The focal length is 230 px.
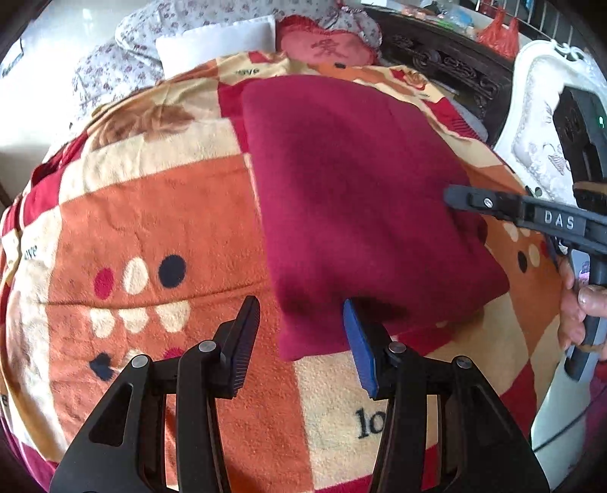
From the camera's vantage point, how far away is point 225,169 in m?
0.215

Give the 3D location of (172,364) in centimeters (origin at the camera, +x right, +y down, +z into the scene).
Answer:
(-4.8, 4.4, 7.0)

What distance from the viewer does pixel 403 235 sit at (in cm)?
13.5

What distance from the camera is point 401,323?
13.0 centimetres

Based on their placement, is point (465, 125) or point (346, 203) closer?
point (346, 203)

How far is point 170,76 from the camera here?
49.5cm

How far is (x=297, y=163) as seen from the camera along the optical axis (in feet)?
0.491

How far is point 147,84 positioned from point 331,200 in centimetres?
81.5

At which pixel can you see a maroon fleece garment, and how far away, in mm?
(353, 197), 143 mm

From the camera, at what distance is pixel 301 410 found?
131 mm

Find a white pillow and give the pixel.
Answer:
[216,42]

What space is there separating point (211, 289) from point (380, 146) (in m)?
0.175

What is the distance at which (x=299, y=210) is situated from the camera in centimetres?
13.9

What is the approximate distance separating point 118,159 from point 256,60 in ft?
1.289

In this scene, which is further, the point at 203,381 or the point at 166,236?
the point at 166,236

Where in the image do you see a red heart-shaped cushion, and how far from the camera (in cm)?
(326, 49), 59.7 cm

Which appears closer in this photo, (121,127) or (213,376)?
(213,376)

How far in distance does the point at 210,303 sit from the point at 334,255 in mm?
105

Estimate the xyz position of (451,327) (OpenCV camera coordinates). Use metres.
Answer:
(0.132, 0.071, 0.162)

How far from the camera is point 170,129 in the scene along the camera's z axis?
0.759ft

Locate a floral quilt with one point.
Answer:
[125,53]
